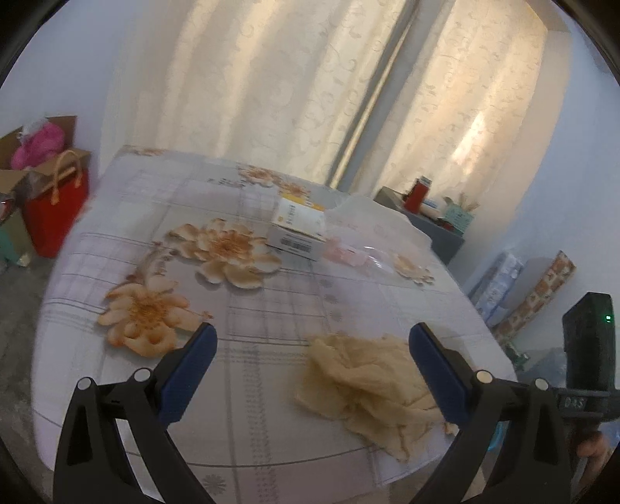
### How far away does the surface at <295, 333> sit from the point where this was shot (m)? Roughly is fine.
That's 0.21 meters.

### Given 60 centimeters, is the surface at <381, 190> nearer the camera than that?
no

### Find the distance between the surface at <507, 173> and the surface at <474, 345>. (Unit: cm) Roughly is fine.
Close to 140 centimeters.

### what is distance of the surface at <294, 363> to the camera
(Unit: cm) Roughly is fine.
Somewhere near 18 centimeters.

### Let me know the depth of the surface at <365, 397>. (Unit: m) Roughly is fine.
Roughly 0.17 meters.

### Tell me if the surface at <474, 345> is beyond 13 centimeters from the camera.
yes

